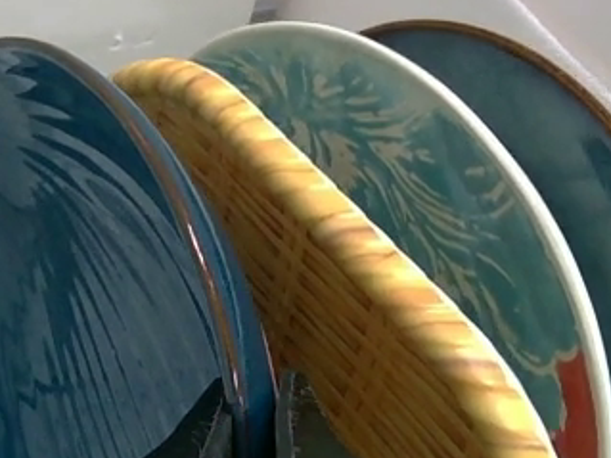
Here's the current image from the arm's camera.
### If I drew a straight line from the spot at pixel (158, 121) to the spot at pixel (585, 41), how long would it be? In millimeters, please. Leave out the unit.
280

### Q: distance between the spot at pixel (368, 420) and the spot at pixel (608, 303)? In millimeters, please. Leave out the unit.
108

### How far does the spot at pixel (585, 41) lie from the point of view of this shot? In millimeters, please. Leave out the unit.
384

